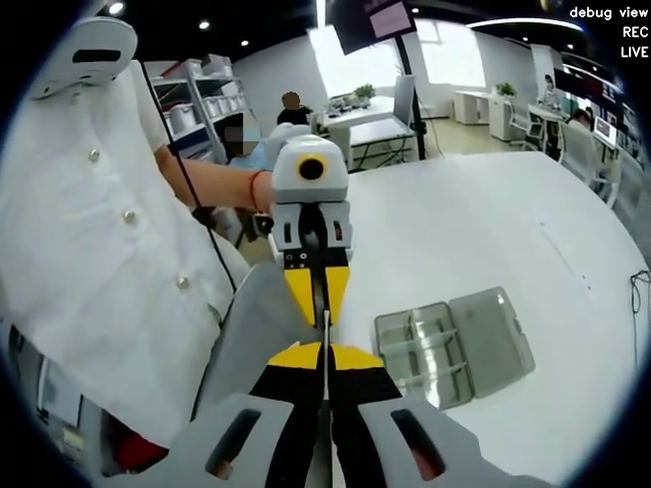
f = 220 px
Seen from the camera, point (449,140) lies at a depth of 264.4 centimetres.
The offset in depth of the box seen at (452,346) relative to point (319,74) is -305.0 centimetres.
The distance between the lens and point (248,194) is 30.5 centimetres.
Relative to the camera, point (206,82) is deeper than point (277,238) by 162.2 centimetres.
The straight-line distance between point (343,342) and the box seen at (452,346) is 17.7 centimetres.
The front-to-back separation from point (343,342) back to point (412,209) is 20.0 centimetres.
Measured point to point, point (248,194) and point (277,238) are 14.7 centimetres apart.
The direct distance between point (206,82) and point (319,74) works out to 246.8 centimetres.
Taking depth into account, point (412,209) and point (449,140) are 312.1 centimetres apart.
